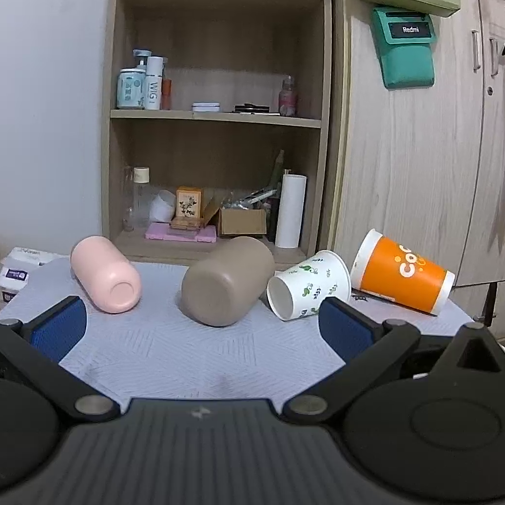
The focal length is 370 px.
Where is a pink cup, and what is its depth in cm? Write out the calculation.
Position in the image: (103, 271)
Edge pixels: (84, 289), (127, 260)
Size in pixels = √((127 − 84)² + (289 − 260)²) = 52 px
Real size ≈ 5.7 cm
Distance from the camera = focal length × real size ÷ size in pixels = 370 × 5.7 ÷ 52 = 40.6 cm
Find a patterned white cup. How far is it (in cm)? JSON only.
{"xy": [298, 291], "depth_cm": 37.4}
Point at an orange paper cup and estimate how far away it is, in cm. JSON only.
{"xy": [390, 271], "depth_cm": 41.5}
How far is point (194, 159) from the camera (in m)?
1.05
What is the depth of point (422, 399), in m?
0.05
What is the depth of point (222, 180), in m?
1.06
